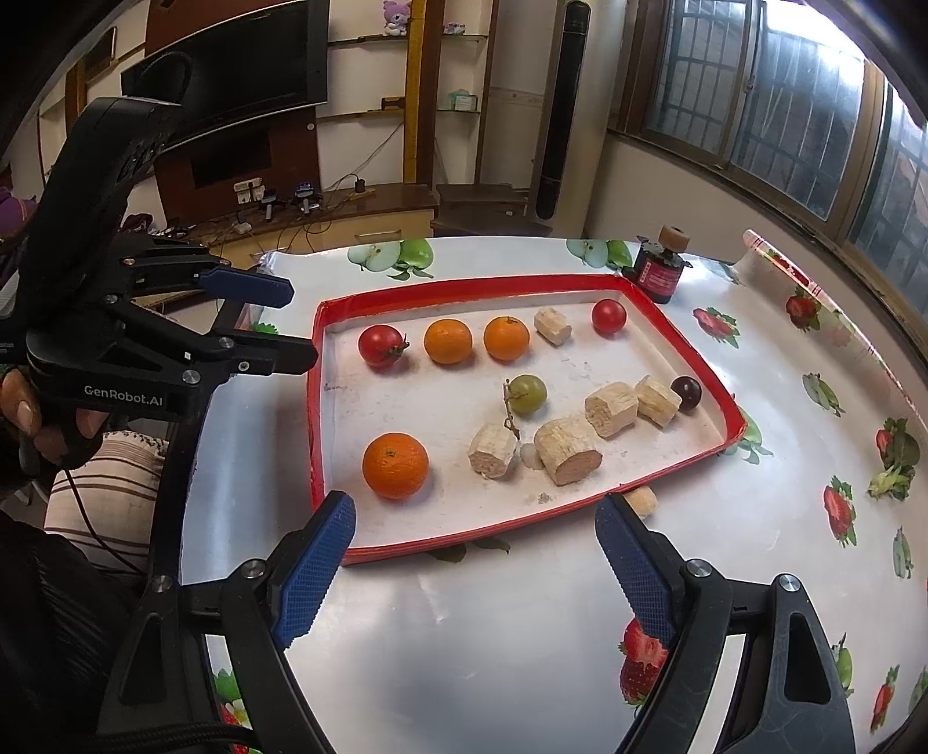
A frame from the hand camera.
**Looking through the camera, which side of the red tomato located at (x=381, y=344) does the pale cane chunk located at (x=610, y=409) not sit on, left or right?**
left

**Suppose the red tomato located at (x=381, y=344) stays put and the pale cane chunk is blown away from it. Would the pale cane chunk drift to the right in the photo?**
yes

